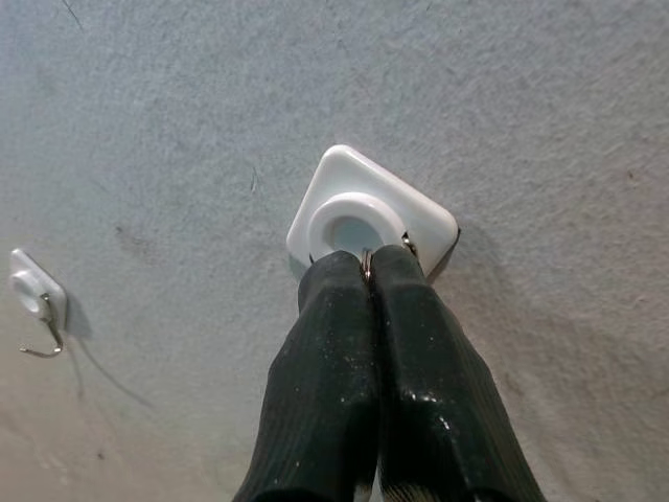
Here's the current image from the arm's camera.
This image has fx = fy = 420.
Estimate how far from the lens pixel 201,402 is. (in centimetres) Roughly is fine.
21 cm

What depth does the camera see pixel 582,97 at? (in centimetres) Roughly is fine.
8 cm

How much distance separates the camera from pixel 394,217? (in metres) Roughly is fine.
0.11 m

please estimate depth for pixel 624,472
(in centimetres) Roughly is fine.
11 cm

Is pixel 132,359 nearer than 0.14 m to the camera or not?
No

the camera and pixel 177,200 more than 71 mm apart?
Yes

